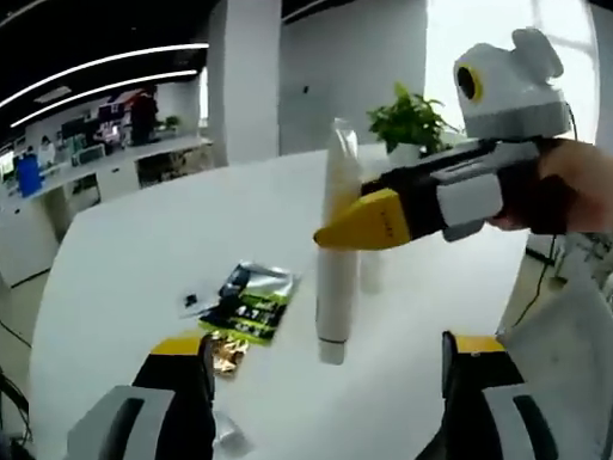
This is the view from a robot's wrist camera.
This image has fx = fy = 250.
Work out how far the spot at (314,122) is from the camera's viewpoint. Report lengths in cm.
305.9 centimetres
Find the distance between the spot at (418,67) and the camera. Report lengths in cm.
184.9 centimetres
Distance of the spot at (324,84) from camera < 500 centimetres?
yes
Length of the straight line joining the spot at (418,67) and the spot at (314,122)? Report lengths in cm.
154.0 centimetres
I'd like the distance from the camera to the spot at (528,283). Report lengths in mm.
1362 millimetres
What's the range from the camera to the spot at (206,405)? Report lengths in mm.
70 millimetres
